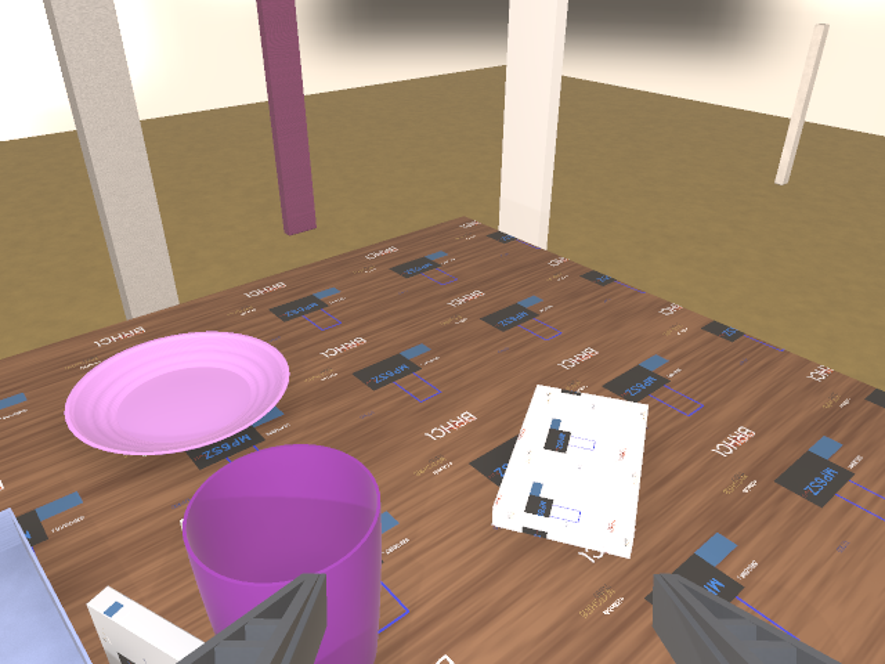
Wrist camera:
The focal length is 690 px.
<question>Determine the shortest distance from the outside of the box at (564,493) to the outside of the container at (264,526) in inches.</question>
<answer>4.6</answer>
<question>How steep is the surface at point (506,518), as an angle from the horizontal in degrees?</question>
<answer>90</answer>
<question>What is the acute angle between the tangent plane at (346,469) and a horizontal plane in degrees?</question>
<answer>89</answer>
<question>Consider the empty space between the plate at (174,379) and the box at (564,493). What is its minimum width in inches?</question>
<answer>8.7</answer>
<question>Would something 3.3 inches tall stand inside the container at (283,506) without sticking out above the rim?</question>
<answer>Yes.</answer>
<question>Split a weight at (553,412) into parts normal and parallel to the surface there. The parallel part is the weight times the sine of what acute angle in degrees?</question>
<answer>0</answer>
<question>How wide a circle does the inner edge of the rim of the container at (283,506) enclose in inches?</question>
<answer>4.1</answer>
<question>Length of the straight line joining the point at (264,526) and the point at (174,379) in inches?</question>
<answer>12.2</answer>
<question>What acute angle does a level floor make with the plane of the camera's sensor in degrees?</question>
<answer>60</answer>
